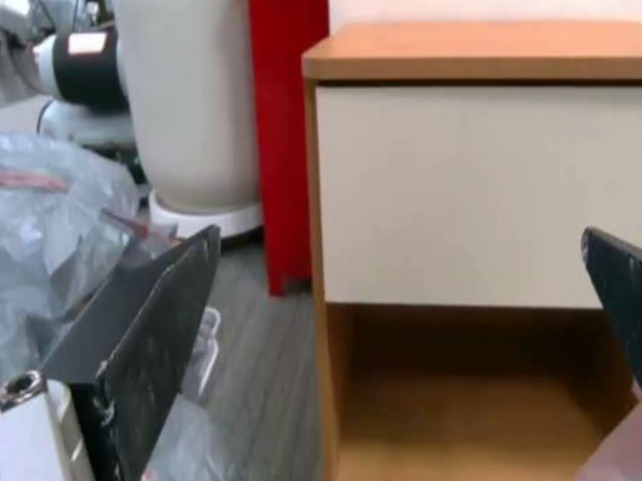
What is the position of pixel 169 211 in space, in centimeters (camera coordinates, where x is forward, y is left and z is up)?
(112.7, 36.9, 5.4)

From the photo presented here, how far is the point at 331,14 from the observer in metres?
0.66

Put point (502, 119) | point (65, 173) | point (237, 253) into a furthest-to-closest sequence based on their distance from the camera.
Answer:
point (237, 253), point (65, 173), point (502, 119)

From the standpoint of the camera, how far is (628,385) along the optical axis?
55.2 cm

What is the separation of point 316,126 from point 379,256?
9.9cm

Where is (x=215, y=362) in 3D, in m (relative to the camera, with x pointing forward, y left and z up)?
(0.830, 0.189, -0.166)

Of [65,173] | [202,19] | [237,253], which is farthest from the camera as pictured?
[237,253]

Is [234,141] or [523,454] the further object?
[234,141]

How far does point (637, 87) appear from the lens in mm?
301

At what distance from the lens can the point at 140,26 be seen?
97.2 centimetres

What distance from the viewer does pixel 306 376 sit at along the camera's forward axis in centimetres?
79.1

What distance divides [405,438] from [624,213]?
0.34m

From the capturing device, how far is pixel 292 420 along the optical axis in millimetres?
715

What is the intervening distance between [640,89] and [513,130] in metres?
0.09

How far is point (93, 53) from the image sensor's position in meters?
1.25

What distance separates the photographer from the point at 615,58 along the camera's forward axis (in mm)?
297

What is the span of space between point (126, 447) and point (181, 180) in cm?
103.8

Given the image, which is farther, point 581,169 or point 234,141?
point 234,141

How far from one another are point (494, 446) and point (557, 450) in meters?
0.08

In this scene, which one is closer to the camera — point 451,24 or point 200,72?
point 451,24

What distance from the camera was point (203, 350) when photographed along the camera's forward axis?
807 millimetres

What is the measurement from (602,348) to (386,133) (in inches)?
19.15

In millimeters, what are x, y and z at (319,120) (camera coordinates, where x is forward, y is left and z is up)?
(355, 0, 72)
